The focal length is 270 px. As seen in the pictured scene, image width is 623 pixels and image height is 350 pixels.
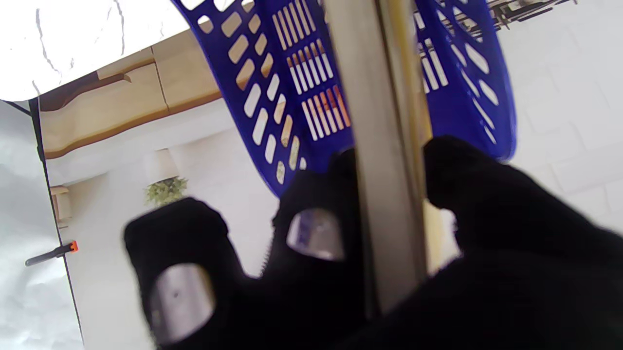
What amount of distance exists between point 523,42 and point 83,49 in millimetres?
638

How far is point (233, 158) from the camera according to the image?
0.550 meters

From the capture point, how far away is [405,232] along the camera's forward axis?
71mm

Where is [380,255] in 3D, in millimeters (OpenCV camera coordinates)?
(21, 22, 73)

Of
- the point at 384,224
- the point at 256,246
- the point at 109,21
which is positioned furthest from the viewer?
the point at 256,246

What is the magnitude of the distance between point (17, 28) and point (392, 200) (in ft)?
1.417

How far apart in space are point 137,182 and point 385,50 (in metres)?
0.626

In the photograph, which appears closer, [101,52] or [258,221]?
[101,52]

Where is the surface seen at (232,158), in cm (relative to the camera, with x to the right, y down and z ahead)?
(-15.1, -3.5, 55.0)

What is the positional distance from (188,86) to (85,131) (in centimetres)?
24.9

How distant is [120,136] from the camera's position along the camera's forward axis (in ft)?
1.804

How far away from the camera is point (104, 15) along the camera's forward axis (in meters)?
0.302

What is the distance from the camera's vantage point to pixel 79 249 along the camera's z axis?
0.583 m

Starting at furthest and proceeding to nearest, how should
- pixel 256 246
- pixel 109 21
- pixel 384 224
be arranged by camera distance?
1. pixel 256 246
2. pixel 109 21
3. pixel 384 224

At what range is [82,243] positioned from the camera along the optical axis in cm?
58.2

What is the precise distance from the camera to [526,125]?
0.410 m

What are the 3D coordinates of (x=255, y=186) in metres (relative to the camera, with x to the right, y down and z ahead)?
(-0.100, 0.024, 0.534)

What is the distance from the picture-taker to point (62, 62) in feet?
1.136

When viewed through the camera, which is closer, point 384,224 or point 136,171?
point 384,224

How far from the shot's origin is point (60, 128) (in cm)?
56.0

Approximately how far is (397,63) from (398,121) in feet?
0.050

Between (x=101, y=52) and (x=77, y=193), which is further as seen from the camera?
(x=77, y=193)

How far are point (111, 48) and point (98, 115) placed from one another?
0.846 feet
